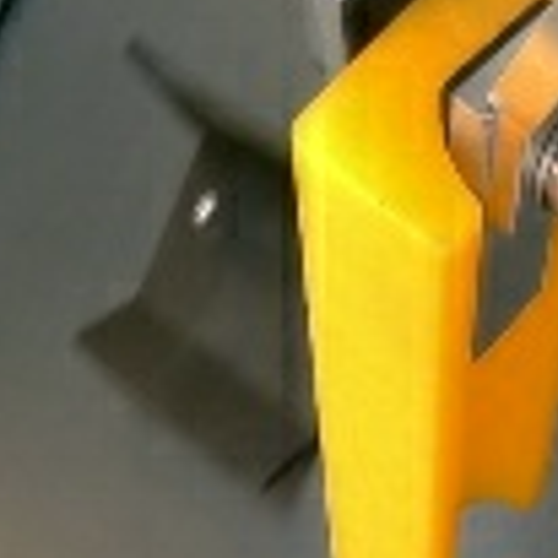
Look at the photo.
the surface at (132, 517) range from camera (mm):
426
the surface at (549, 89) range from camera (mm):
110
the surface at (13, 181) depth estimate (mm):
513
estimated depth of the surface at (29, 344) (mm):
480
